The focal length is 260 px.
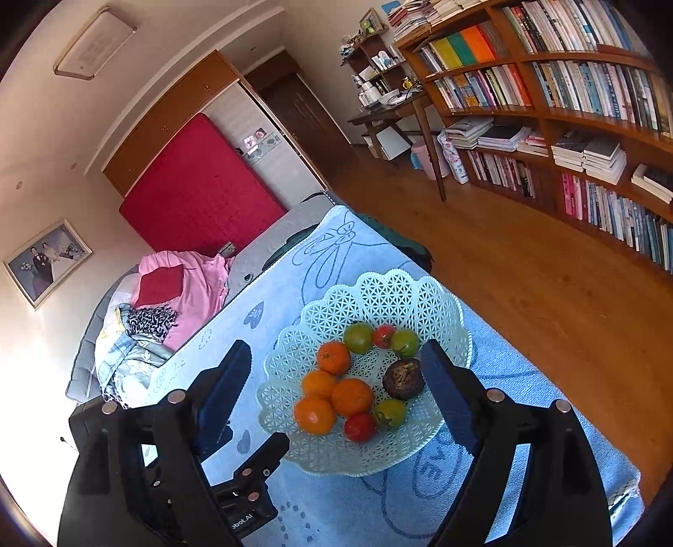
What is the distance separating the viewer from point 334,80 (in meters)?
3.079

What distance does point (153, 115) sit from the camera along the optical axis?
2.367m

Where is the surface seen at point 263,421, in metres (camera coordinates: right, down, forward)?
(-0.066, 0.138, 0.211)

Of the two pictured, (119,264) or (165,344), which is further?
(119,264)

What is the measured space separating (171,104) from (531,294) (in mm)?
4095

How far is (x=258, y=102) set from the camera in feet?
8.967

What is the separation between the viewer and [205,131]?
2.434 metres

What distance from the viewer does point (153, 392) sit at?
1.850 feet

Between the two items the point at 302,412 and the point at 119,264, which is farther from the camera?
the point at 119,264

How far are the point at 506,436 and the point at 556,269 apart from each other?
1.185m

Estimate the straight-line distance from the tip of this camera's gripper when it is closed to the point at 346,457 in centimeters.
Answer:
11.6

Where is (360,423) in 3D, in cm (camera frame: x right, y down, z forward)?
(2.3, 12.4, 19.2)

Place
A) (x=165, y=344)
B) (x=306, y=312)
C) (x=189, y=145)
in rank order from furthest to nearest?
1. (x=189, y=145)
2. (x=165, y=344)
3. (x=306, y=312)

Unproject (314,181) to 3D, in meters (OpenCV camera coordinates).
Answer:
(-0.256, -1.277, 3.360)

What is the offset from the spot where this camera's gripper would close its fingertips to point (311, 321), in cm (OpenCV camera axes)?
(-2.8, 1.8, 18.0)

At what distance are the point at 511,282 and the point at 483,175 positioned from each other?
93.0 centimetres

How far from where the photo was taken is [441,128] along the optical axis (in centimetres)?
159.2

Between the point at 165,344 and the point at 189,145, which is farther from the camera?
the point at 189,145

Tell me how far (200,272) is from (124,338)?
0.954 m

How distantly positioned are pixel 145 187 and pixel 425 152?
3313 mm

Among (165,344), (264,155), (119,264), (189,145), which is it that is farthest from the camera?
(264,155)

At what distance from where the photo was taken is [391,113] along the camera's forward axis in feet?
4.649

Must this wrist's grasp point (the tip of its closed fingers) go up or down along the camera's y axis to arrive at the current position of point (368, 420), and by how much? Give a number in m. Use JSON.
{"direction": "down", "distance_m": 0.086}

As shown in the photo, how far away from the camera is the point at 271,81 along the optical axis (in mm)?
3828

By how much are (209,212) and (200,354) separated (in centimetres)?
279.2

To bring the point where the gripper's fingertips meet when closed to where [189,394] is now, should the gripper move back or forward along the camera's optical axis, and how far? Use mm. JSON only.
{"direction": "back", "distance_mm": 57}

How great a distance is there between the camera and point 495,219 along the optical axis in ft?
4.106
